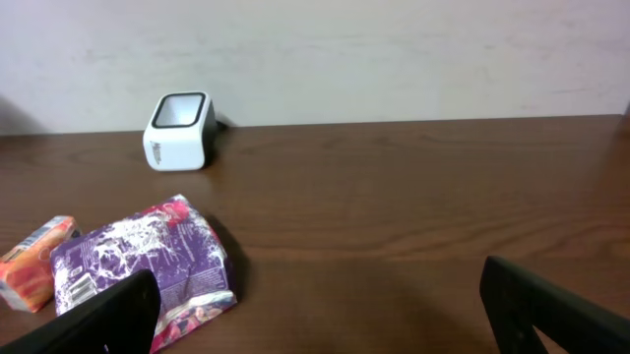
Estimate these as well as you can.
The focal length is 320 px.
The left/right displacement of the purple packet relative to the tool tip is 12.1 cm left.
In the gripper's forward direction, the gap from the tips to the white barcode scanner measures 35.7 cm.
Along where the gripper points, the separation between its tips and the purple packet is 13.8 cm.
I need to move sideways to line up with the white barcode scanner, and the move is 18.6 cm left.
